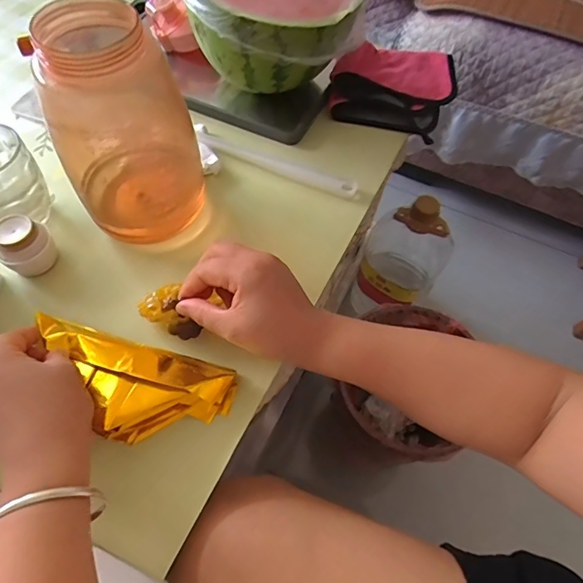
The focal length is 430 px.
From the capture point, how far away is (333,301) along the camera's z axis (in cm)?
92.6

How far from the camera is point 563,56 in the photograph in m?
0.791

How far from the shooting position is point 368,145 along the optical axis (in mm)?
574

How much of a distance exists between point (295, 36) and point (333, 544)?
1.552ft

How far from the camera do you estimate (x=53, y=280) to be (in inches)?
17.61

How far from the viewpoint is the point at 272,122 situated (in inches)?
22.60

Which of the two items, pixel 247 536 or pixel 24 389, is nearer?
pixel 24 389

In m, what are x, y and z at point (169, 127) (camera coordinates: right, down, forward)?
(-0.108, -0.145, 0.385)

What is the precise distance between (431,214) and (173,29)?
1.553 ft

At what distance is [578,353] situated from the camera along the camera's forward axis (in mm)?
1006

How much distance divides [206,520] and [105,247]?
29.3cm

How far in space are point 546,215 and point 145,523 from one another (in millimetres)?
1143

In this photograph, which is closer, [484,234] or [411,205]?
[411,205]

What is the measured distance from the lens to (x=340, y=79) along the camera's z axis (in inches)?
21.84

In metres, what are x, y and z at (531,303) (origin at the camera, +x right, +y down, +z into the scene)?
(0.624, 0.031, 1.128)

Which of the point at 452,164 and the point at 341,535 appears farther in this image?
the point at 452,164

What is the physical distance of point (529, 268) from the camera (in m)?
1.107

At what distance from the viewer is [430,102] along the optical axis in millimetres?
581

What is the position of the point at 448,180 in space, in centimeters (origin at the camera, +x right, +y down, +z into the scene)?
(41.3, -29.1, 114.2)

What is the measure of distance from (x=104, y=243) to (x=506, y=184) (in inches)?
37.06

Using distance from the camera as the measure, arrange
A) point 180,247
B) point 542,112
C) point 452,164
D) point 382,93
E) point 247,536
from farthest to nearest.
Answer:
point 452,164 → point 542,112 → point 382,93 → point 180,247 → point 247,536

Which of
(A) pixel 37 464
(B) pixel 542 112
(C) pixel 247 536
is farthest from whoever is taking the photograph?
(B) pixel 542 112

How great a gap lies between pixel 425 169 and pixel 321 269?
0.821 m
